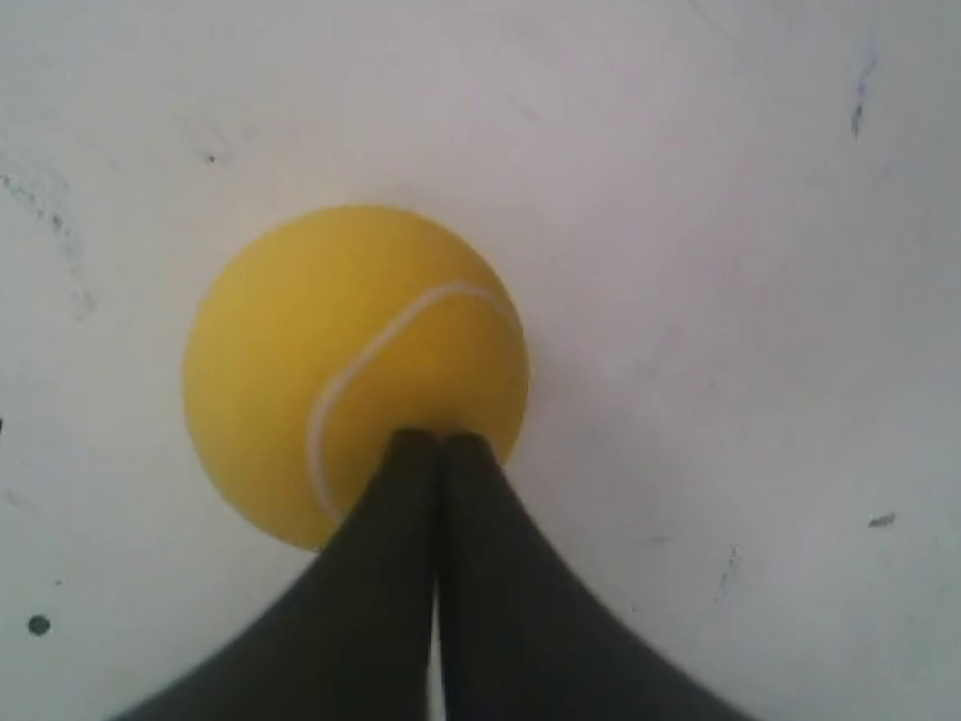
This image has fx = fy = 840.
Q1. Give the end-effector-frame move to the ball at 353,372, all three parts. Measure in cm.
A1. 1.2 centimetres left, 1.4 centimetres up, 1.1 centimetres forward

